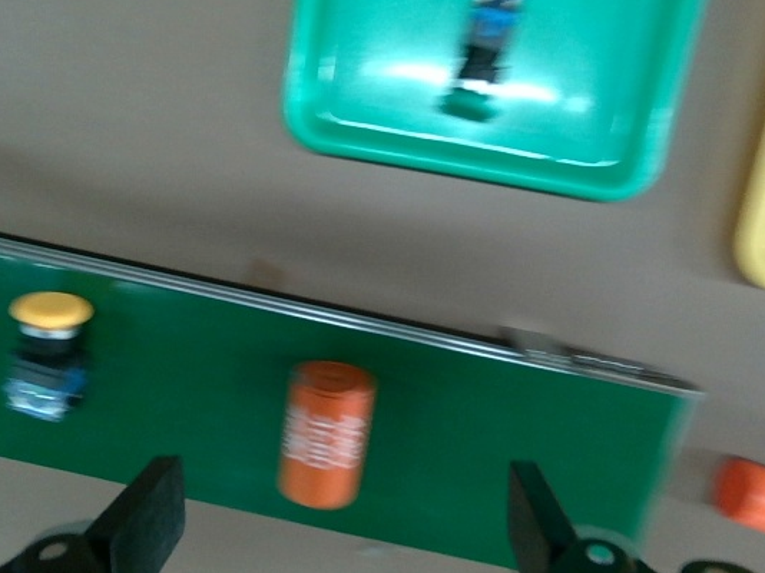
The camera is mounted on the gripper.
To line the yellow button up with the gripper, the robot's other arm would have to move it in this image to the right.
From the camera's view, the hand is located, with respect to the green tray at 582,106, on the left.
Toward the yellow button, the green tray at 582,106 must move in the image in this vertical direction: down.
